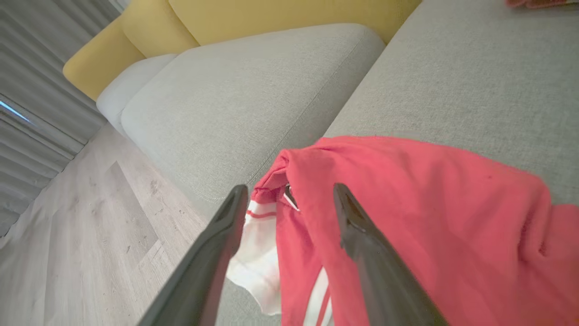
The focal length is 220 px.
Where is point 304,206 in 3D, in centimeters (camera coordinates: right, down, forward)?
(0.9, 2.0, 13.5)

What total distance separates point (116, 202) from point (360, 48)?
152.5 cm

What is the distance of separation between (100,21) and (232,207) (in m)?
3.42

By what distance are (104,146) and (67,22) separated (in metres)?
1.37

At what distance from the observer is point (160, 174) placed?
4.035ft

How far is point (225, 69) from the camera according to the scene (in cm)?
62.7

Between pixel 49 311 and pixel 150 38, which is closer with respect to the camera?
pixel 49 311

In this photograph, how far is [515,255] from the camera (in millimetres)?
108

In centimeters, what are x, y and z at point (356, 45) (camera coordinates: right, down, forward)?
(14.3, -27.6, 47.3)

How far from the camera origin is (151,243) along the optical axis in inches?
36.83

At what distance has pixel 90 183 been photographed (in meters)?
1.71

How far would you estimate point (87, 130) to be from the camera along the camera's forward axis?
8.178 feet

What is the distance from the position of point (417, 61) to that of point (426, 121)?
4.88 inches

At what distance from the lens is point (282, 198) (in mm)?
197

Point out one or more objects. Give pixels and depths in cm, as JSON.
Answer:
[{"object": "red garment", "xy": [406, 217], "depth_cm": 12.5}]

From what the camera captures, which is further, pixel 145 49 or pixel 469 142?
pixel 145 49

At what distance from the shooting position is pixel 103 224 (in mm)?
1232

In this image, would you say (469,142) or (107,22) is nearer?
(469,142)
